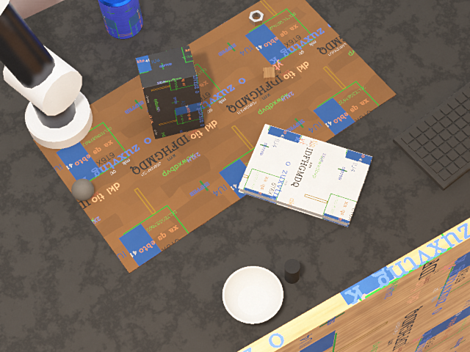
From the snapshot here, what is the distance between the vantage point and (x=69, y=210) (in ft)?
5.446

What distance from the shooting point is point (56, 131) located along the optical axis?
1692mm

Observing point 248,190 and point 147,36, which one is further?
point 147,36

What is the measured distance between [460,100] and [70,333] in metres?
0.810

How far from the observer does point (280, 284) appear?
1.544 metres

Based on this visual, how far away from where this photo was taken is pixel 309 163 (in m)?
1.661

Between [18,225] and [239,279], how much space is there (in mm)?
408

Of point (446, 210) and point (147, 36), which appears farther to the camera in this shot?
point (147, 36)

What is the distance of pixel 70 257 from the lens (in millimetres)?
1618

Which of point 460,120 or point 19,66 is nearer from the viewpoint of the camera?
point 19,66

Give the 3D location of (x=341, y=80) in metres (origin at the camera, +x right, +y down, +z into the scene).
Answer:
(0.201, -0.180, 1.756)

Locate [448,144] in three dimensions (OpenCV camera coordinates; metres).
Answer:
(0.381, -0.056, 1.671)

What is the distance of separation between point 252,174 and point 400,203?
0.265 m

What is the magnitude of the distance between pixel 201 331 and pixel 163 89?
1.351ft

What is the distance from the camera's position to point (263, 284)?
1.571m

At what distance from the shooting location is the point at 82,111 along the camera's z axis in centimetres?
170.9

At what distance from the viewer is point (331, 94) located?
5.720 feet
